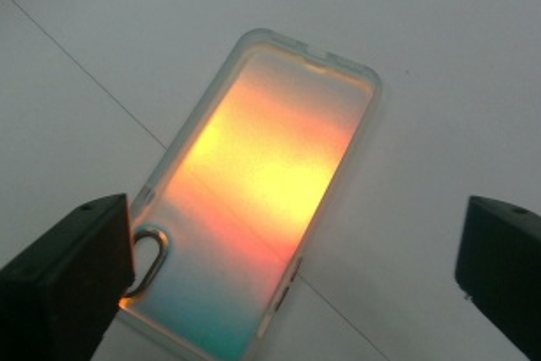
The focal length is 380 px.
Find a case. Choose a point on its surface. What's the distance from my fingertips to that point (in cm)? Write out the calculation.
Where the fingertips would meet: at (288, 216), depth ≈ 11.2 cm
Case: at (265, 179), depth ≈ 17.3 cm
Forward = object depth − fingertip depth = 17.3 − 11.2 = 6.1 cm
Right of the fingertips ≈ -0.6 cm
Down from the fingertips ≈ -1.3 cm
Distance = √(forward² + right² + down²) = √(6.1² + (-0.6)² + (-1.3)²) = 6.3 cm
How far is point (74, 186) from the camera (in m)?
0.178
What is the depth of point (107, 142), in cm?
18.4
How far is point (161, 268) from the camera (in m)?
0.164
